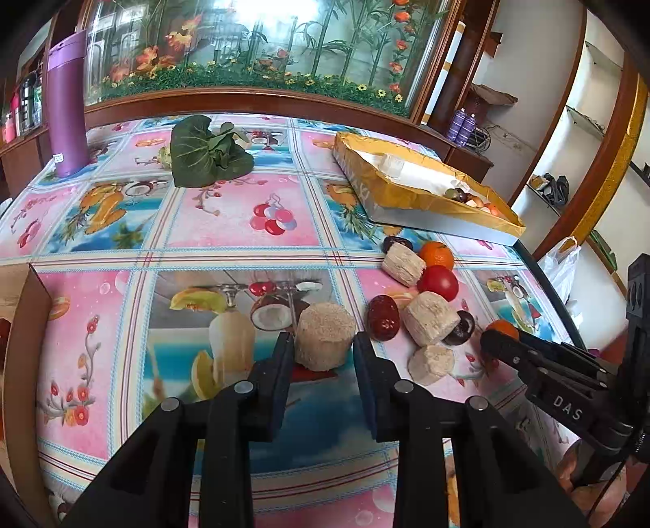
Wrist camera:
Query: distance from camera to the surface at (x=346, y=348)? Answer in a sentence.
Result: The distance from the camera to the surface at (x=346, y=348) is 0.117 meters.
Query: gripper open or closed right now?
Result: open
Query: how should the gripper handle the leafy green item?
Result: Grip it lightly by the thicker stem end so the leaves don't get crushed or torn.
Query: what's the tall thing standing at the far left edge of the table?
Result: It's a purple bottle.
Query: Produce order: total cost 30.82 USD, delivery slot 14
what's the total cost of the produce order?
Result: 30.82 USD
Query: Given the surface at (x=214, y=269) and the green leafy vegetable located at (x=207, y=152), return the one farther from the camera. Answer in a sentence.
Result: Of the surface at (x=214, y=269) and the green leafy vegetable located at (x=207, y=152), the more distant from the viewpoint is the green leafy vegetable located at (x=207, y=152).
